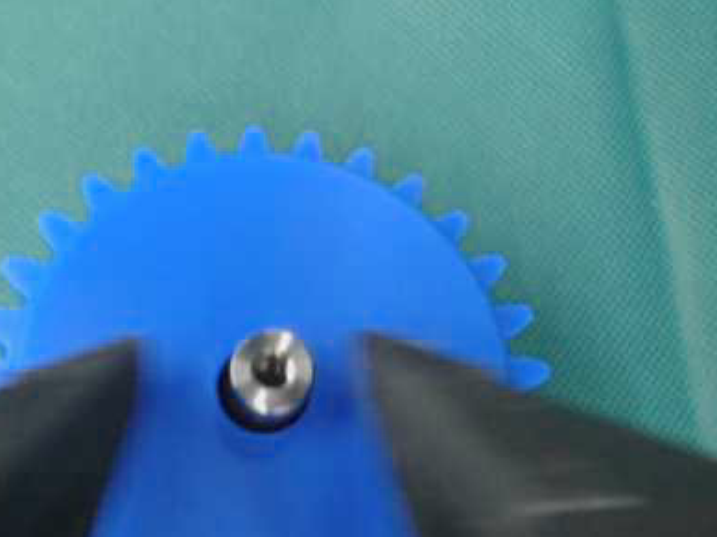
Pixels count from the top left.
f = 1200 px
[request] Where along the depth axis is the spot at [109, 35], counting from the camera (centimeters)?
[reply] 21.9 cm
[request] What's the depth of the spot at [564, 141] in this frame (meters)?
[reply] 0.223 m
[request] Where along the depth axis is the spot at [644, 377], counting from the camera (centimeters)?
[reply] 21.3 cm
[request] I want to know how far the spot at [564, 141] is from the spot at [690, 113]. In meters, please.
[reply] 0.025 m
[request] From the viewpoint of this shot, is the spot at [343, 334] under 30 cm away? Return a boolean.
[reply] true
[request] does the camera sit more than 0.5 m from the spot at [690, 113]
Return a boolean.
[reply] false
